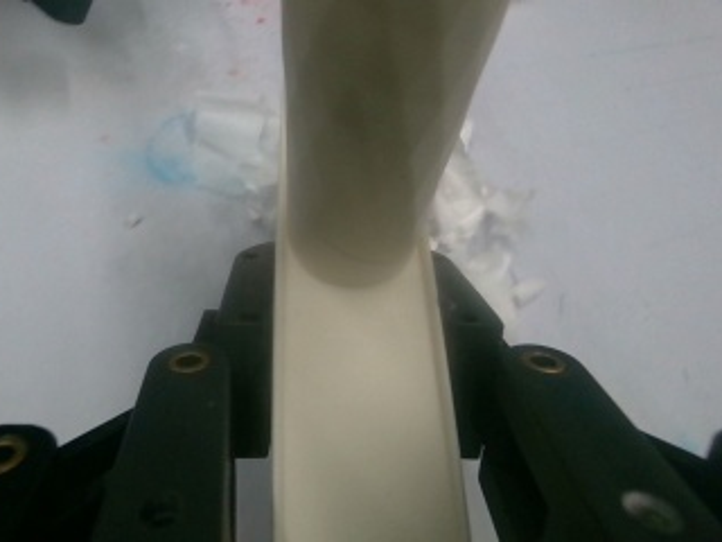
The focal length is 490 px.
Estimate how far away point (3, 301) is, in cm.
16.4
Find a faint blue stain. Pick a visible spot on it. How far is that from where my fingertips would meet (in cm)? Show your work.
Where the fingertips would meet: at (338, 299), depth: about 11.2 cm
Faint blue stain: at (168, 163), depth: about 20.3 cm
Ahead = object depth - fingertip depth = 20.3 - 11.2 = 9.1 cm
Right of the fingertips: about -6.3 cm
Down from the fingertips: about -5.1 cm
Straight-line distance = sqrt(ahead^2 + right^2 + down^2) = sqrt(9.1^2 + (-6.3)^2 + (-5.1)^2) = 12.2 cm
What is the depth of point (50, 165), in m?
0.194
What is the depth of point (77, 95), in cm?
21.5
